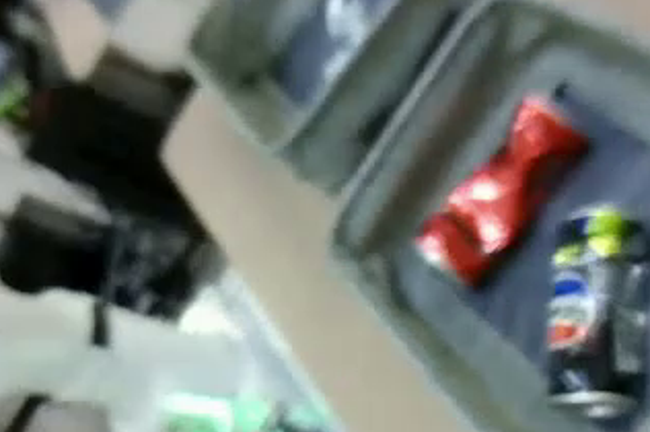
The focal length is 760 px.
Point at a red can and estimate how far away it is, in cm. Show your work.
Position in the image: (486, 214)
Opposite edges: (441, 268), (563, 116)
Size in the image = √((563 − 441)² + (268 − 116)²) = 195 px
Physical size ≈ 12.5 cm
Distance = focal length × physical size ÷ size in the image = 760 × 12.5 ÷ 195 = 48.7 cm
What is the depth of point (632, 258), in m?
0.415
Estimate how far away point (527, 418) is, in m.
0.455
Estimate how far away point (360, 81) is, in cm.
55.9
